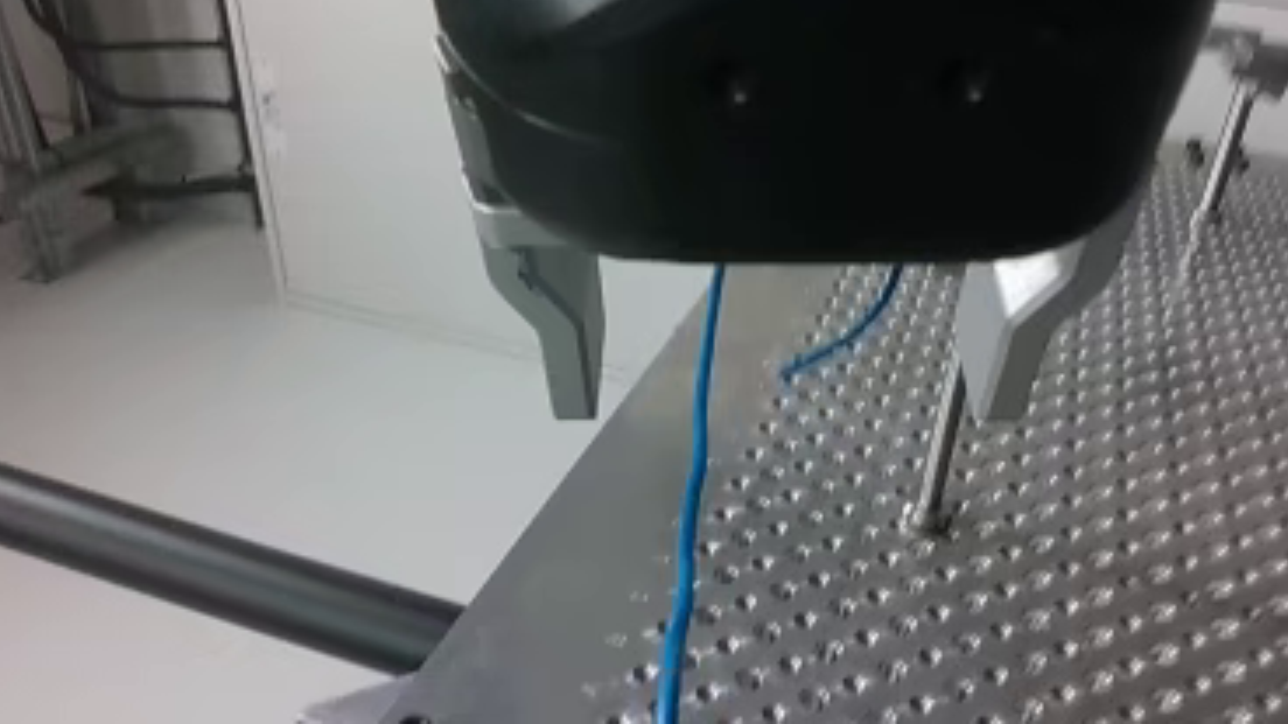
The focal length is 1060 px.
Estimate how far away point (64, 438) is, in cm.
150.2
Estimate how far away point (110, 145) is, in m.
1.876
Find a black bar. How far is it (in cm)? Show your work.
Position in the image: (176, 561)
Edge pixels: (182, 606), (206, 529)
Apparent size = sqrt((206 - 182)^2 + (606 - 529)^2) = 81 px
True size ≈ 2.8 cm
Distance from the camera = focal length * true size / apparent size = 1060 * 2.8 / 81 = 36.6 cm
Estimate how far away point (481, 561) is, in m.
1.342
